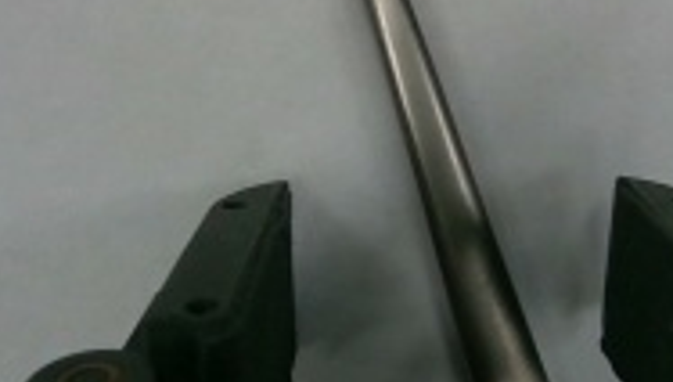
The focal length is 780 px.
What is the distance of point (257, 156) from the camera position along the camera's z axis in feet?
0.345

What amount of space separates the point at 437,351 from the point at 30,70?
66mm

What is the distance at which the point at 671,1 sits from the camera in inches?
4.13

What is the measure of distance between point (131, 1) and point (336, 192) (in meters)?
0.036

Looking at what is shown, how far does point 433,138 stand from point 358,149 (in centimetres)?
1.0

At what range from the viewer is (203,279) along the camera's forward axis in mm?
72

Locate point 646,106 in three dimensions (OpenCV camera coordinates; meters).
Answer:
(0.043, -0.012, 0.106)

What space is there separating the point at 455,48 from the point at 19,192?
0.199 feet

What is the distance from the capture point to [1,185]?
4.10 inches

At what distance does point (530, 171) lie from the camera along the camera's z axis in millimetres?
107

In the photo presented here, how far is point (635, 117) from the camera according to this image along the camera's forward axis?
0.350 ft

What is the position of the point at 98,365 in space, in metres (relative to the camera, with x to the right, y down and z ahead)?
(-0.019, 0.014, 0.064)

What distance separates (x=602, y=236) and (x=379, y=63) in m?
0.040

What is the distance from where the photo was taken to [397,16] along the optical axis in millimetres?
102

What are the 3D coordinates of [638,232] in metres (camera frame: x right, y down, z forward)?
(0.034, 0.005, 0.085)

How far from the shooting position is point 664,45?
105mm

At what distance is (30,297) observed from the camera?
106mm

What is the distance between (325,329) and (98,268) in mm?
32
